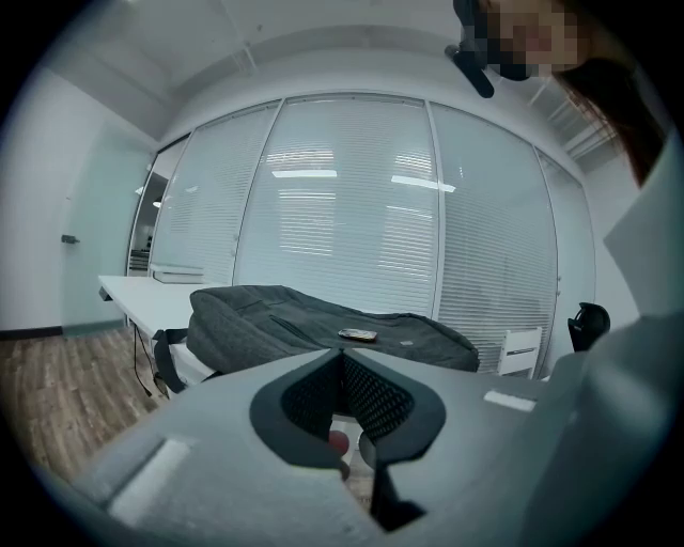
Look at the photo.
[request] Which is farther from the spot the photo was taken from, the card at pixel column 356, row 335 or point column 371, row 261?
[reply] point column 371, row 261
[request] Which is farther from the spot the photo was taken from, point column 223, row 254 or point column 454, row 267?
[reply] point column 223, row 254
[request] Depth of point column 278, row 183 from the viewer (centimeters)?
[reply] 87
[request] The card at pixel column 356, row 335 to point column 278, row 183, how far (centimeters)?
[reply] 96
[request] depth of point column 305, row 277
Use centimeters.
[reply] 81
